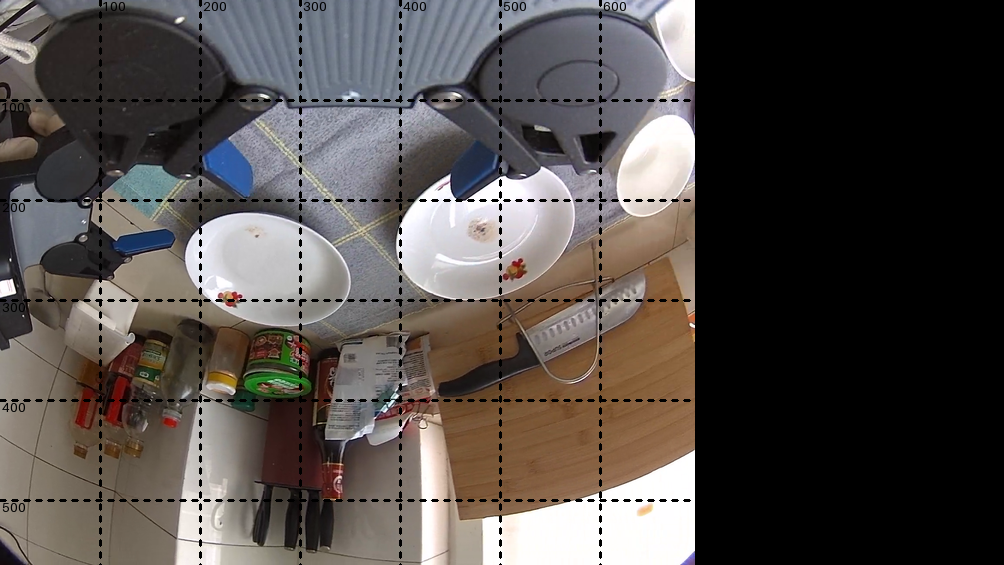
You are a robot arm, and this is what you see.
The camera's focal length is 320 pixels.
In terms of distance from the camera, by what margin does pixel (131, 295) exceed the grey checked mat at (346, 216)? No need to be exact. Roughly 122 mm.
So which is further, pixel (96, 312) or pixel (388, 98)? I think pixel (96, 312).
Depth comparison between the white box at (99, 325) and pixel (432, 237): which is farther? The white box at (99, 325) is further.
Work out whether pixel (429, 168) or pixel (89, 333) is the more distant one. It's pixel (89, 333).
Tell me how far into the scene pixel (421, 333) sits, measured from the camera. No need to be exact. Maybe 476 mm.
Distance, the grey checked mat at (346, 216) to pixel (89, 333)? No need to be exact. It's about 448 mm.
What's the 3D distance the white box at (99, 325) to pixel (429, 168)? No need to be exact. roughly 480 mm
